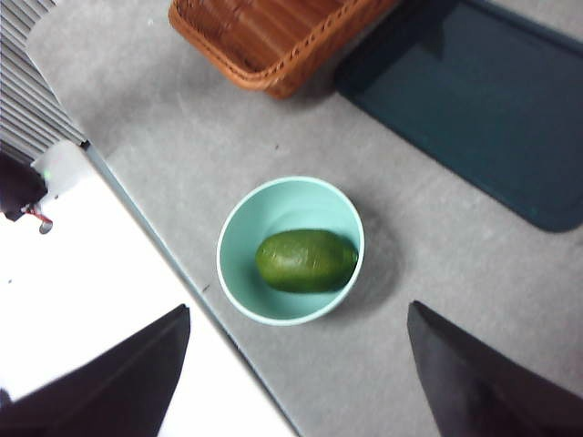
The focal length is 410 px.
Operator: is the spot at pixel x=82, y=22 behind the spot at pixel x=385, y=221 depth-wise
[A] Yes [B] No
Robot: [A]
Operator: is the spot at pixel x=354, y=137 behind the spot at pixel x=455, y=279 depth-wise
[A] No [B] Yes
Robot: [B]
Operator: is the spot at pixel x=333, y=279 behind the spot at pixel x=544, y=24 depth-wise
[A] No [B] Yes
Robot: [A]
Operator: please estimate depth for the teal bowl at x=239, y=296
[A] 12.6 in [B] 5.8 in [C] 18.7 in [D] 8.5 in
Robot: [A]
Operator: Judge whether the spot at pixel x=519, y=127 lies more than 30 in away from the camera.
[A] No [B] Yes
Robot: [A]
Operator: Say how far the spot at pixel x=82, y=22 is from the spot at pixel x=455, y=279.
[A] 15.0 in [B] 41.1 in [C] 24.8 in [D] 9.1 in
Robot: [C]
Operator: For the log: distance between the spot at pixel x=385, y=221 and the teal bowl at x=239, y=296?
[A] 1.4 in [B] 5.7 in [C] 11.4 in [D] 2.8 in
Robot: [B]
